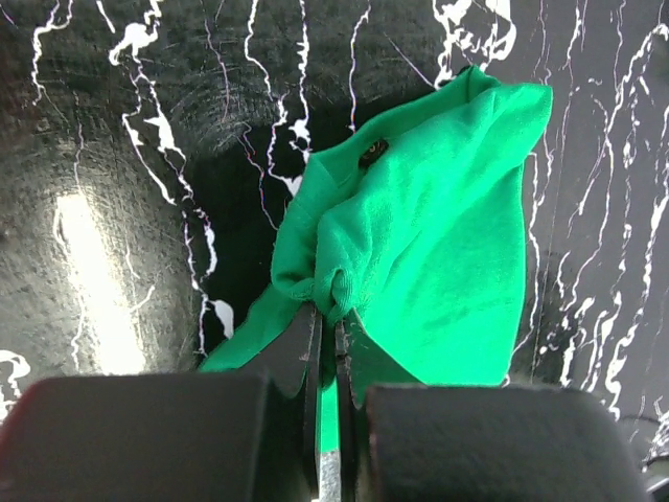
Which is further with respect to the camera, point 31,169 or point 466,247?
point 466,247

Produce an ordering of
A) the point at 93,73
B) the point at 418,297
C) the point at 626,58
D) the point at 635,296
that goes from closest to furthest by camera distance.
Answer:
the point at 93,73 < the point at 418,297 < the point at 626,58 < the point at 635,296

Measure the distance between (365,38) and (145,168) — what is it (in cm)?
12.6

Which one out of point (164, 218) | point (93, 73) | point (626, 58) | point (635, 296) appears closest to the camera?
point (93, 73)

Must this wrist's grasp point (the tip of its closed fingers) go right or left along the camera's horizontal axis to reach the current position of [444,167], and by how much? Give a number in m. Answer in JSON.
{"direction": "right", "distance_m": 0.052}

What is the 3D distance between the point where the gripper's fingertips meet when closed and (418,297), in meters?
0.083

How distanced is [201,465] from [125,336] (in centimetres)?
20.2

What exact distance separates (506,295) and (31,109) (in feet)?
0.821

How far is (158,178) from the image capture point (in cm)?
19.0

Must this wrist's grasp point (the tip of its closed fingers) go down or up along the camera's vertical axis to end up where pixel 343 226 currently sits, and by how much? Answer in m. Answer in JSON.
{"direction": "up", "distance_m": 0.030}

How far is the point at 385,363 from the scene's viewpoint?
0.284 feet

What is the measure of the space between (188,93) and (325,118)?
6.7 centimetres

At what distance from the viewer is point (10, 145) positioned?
16.5 cm

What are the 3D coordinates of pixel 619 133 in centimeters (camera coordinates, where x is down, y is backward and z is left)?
(-9.0, -29.9, -21.0)

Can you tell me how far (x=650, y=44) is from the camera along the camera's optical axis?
28.3 cm

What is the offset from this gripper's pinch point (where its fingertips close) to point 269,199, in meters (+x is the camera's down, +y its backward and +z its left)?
(-0.048, -0.064, 0.033)

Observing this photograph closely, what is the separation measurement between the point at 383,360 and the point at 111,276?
160mm

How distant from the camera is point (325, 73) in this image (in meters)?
0.204

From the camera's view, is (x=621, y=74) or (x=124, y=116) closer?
(x=124, y=116)

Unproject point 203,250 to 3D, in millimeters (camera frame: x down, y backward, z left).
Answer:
(-2, -209, 68)

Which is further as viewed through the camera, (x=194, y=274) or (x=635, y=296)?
(x=635, y=296)

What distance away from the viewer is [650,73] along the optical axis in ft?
0.959

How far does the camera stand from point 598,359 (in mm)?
386

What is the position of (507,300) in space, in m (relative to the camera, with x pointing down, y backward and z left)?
(0.027, -0.240, -0.101)

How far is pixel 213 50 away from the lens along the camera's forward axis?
18.2 cm

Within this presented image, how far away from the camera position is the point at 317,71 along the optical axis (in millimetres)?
202

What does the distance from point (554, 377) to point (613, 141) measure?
206 millimetres
